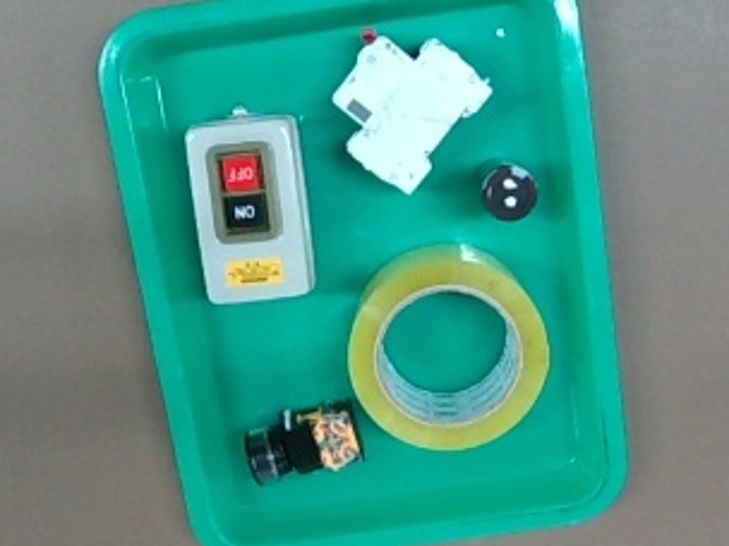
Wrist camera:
Operator: Say the depth of the green tray at [145, 281].
Robot: 20.9 in
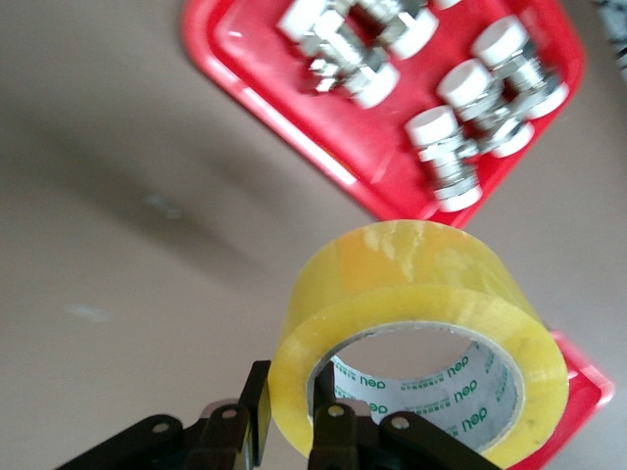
Operator: Say the depth of point [584, 345].
Robot: 24.7 in
